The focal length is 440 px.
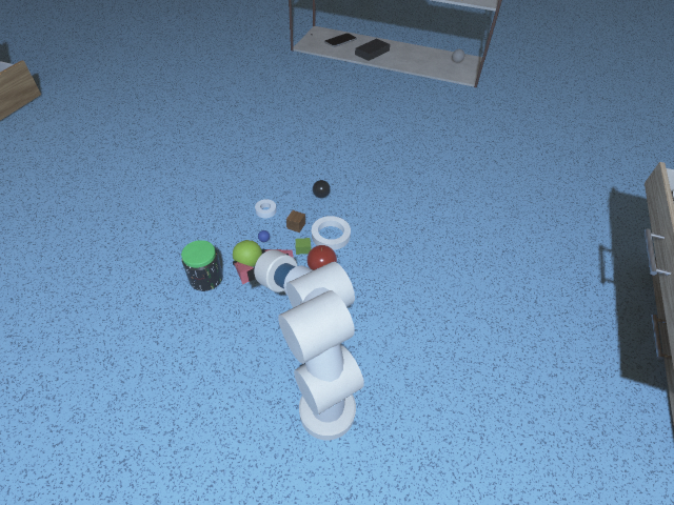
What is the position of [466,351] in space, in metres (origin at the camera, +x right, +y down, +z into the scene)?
(0.309, 0.239, 1.065)

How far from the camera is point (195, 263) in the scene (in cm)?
107.4

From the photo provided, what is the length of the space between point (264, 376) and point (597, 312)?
861 millimetres

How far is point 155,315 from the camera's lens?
1.10m

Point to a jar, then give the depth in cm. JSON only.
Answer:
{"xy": [201, 265], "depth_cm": 108.1}

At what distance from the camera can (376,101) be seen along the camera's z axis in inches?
70.87

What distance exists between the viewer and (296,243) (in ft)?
4.06

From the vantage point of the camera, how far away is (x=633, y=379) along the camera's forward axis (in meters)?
1.03

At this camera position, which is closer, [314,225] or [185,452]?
[185,452]

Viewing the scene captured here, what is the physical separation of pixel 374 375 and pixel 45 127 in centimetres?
147.8

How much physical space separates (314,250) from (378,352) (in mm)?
311

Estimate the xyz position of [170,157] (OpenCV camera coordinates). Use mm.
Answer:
(-571, -326, 1519)

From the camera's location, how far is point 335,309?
0.74 metres

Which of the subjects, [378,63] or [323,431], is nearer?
[323,431]

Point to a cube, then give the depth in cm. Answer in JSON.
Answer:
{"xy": [296, 221], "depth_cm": 127.8}

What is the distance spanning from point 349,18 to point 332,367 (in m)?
2.12

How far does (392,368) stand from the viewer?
3.380 feet

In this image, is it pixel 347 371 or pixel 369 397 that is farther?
pixel 369 397

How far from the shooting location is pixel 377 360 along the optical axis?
104.3cm
